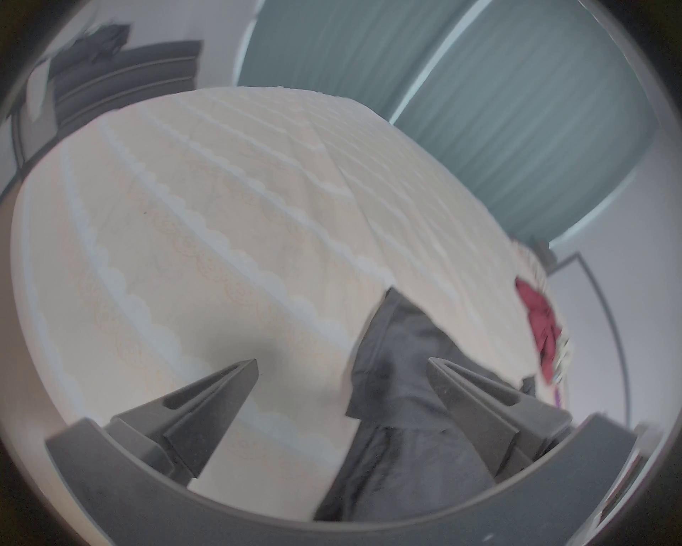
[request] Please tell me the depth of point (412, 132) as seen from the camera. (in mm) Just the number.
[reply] 1129
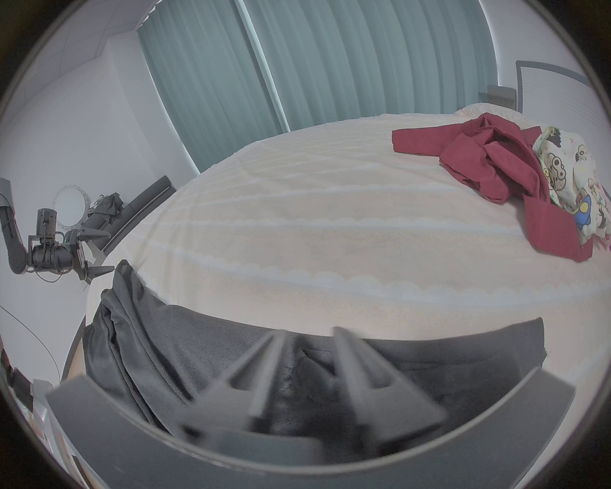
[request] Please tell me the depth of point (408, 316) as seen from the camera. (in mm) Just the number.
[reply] 93
